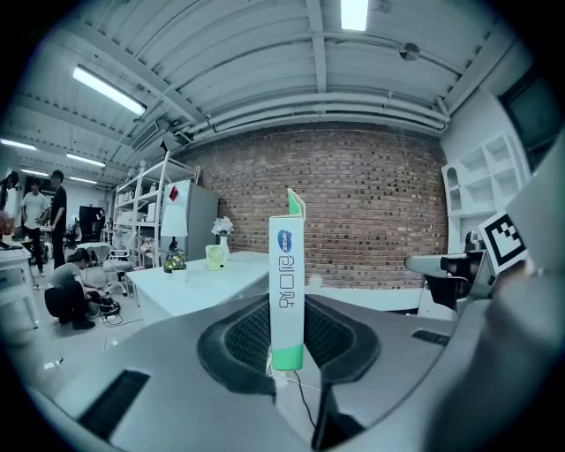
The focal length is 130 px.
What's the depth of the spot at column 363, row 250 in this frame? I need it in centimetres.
140.6 cm.

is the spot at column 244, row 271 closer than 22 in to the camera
no

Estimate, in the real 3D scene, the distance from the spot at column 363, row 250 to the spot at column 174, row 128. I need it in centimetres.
Straight line: 357.6 cm.

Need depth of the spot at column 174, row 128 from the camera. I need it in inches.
Approximately 66.3 in.

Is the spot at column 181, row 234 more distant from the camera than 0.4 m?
yes

